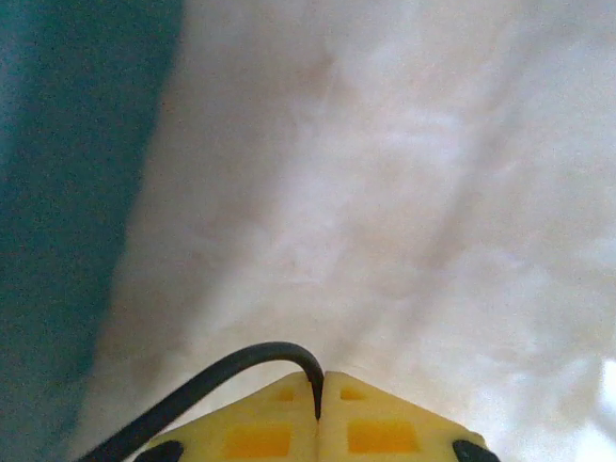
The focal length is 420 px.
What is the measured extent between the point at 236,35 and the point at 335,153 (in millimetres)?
41

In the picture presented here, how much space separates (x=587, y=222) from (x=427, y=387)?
6.1cm

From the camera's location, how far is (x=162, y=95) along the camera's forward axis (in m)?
0.111

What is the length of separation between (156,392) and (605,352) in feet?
0.399

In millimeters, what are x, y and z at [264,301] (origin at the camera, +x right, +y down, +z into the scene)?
(-12, 19, 114)

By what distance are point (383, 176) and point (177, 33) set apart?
6.5cm

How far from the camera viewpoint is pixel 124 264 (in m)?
0.115

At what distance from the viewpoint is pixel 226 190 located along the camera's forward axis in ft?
0.373

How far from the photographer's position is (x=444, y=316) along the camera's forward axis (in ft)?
0.368

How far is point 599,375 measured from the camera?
0.109 m

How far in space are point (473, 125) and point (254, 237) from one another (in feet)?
0.214

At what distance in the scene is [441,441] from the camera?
0.063 metres

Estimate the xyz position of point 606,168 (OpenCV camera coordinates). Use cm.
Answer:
(7.9, -1.7, 10.9)

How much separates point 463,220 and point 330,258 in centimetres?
3.7

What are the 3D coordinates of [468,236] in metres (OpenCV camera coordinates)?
(0.043, 0.001, 0.111)

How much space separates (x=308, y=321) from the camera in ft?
0.373

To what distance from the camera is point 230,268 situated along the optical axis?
11.4cm

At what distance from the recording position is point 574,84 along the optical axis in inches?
4.30
